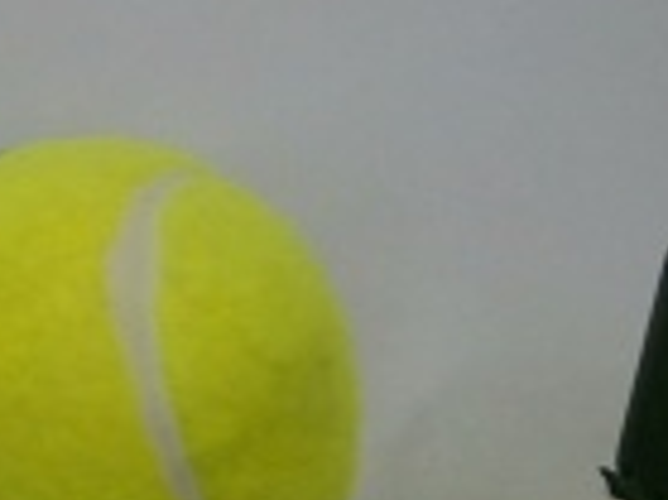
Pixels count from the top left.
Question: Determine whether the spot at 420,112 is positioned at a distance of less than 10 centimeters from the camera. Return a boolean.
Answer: false

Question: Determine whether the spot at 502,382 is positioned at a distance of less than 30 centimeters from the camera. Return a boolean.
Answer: true

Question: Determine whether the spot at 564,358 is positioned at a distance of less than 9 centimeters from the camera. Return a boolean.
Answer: false

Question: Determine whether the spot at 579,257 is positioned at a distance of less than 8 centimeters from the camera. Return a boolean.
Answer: false

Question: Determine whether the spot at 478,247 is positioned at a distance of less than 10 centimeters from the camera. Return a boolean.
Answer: false

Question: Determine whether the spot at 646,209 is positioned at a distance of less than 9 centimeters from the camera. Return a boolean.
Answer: false

